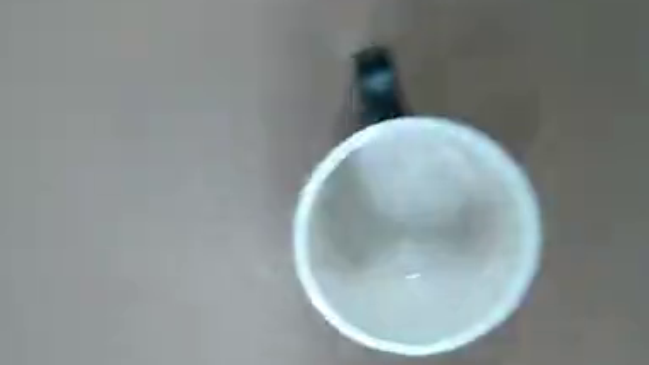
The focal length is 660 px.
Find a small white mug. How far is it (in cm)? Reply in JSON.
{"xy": [416, 222], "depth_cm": 34.0}
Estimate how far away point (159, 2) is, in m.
0.323
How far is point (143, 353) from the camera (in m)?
0.367
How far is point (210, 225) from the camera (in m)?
0.348
